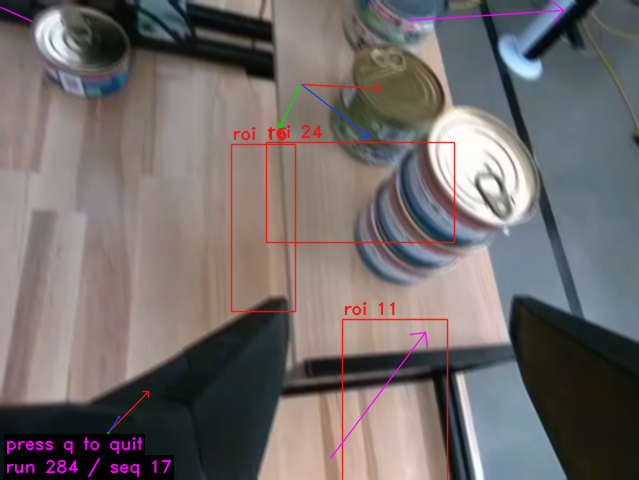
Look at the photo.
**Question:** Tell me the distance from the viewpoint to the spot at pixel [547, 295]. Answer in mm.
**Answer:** About 1732 millimeters

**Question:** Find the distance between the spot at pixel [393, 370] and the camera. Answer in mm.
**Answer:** About 295 millimeters

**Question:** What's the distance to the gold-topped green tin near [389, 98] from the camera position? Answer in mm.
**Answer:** About 350 millimeters

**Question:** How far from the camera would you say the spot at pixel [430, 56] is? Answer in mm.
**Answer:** About 485 millimeters

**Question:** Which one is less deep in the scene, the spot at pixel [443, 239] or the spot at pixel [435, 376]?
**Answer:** The spot at pixel [443, 239]

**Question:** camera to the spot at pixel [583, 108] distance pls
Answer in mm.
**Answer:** About 2361 millimeters

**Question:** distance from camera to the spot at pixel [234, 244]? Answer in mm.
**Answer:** About 482 millimeters

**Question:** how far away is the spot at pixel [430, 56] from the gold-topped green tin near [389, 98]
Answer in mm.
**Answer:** About 180 millimeters

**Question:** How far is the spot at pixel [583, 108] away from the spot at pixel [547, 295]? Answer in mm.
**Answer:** About 1320 millimeters

